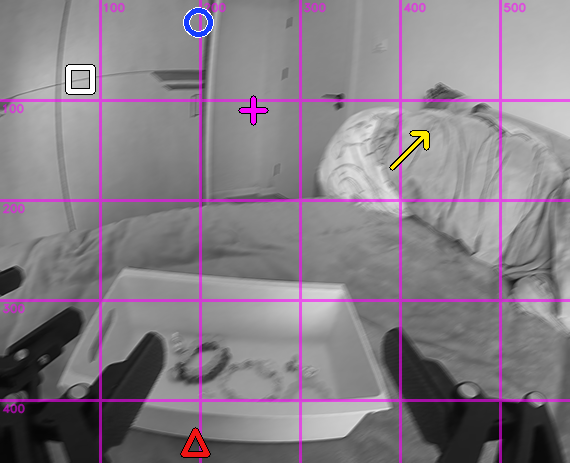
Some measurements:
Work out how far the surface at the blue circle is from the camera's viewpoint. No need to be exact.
129 centimeters

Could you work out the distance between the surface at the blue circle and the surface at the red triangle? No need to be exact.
192 centimeters

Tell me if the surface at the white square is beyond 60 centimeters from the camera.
yes

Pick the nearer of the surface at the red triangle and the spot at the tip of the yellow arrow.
the surface at the red triangle

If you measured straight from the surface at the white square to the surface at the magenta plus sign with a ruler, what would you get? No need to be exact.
154 centimeters

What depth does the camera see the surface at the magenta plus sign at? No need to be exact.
233 centimeters

